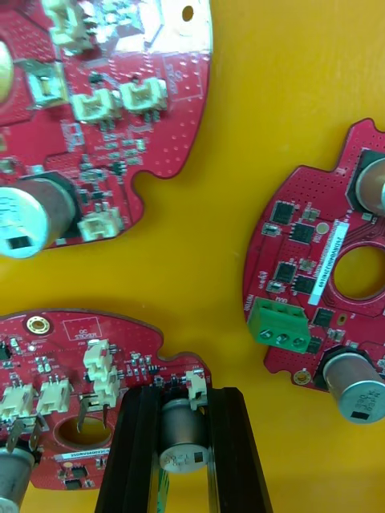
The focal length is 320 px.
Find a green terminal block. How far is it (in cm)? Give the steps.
Pixel: (280, 322)
Endpoints: (249, 318), (309, 332)
Size in pixels = √((309 - 249)² + (332 - 318)²) = 62 px
True size ≈ 1.9 cm
Distance = focal length · true size / size in pixels = 320 · 1.9 / 62 = 9.8 cm
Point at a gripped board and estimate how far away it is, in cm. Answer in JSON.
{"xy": [57, 393], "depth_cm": 9.6}
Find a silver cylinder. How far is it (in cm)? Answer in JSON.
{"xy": [183, 440], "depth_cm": 8.7}
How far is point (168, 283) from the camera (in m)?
0.10
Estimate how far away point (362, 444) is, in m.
0.14
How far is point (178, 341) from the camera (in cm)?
11.1
